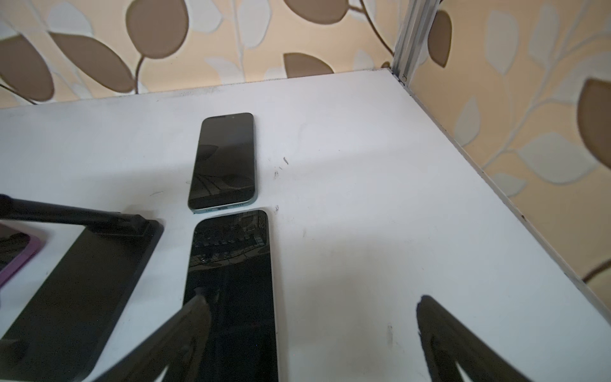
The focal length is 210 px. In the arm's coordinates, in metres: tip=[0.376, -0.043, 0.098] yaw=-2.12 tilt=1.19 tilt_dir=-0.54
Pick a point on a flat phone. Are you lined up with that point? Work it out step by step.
Flat phone: at (231, 290)
Spot straight below the gripper: (312, 342)
Offset right in the image ≈ -0.067 m
Offset up in the image ≈ 0.031 m
Image right, in the arm's axes = (cos(yaw), sin(yaw)) = (cos(-2.12), sin(-2.12)) = (-0.522, -0.853)
Image up, in the arm's axes = (-sin(yaw), cos(yaw)) = (0.853, -0.522)
Move = offset right × image right + offset up × image up = -0.067 × (-0.522, -0.853) + 0.031 × (0.853, -0.522) = (0.061, 0.041) m
Goal = tip + move = (0.376, -0.043) + (0.061, 0.041) = (0.437, -0.002) m
Length of the move = √(0.061² + 0.041²) = 0.073 m
Lined up (within 0.02 m)? 0.073 ≥ 0.02, so no
